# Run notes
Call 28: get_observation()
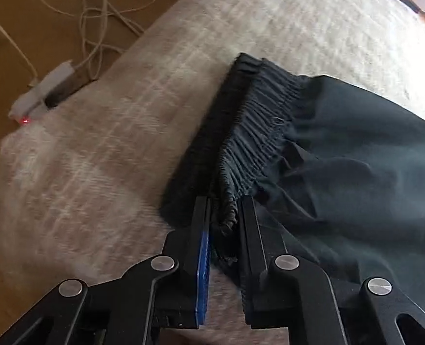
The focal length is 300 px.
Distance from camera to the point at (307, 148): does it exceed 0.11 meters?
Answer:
yes
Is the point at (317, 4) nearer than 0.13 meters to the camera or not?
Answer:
no
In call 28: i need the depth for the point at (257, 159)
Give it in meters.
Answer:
0.148 meters
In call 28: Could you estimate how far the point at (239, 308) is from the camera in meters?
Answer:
0.135 meters
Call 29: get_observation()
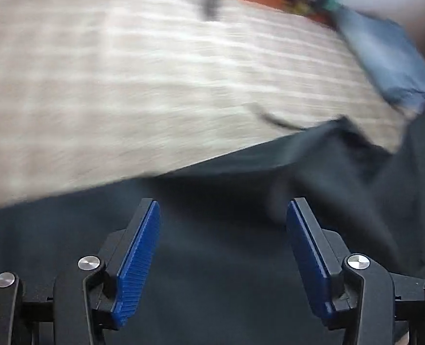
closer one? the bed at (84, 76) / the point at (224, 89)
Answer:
the bed at (84, 76)
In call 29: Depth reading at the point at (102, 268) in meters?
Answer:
0.075 meters
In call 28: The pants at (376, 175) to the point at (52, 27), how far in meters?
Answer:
0.618 meters
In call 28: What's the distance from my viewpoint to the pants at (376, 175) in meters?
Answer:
0.155 meters
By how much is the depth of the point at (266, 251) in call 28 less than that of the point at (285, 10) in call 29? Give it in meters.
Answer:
0.386 meters
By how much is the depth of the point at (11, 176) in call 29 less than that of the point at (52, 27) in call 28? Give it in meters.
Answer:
0.295 meters
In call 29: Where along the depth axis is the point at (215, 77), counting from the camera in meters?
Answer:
0.328 meters
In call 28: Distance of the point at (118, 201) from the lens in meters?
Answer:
0.132 meters
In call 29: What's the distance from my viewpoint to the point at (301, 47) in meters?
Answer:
0.427 meters
